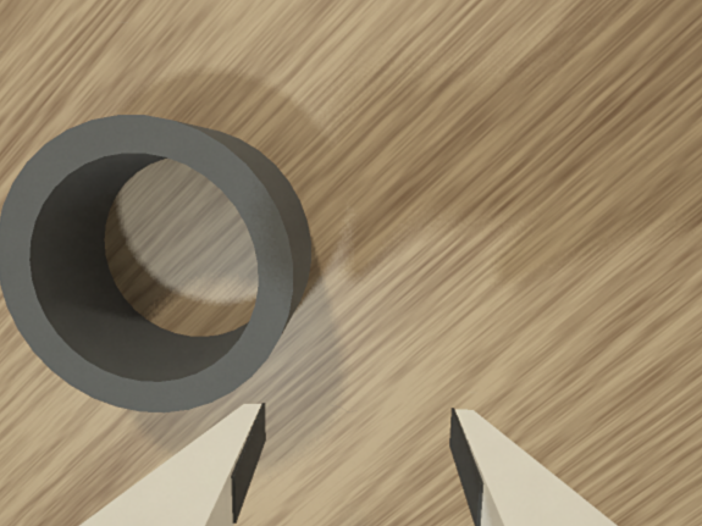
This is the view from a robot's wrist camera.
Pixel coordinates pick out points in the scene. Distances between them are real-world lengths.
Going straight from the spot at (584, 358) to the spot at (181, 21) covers 8.2 inches.
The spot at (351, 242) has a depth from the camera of 8.3 inches.
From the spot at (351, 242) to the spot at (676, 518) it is 7.4 inches.
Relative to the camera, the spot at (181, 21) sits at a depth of 7.8 inches.
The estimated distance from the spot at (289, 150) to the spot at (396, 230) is 2.1 inches.
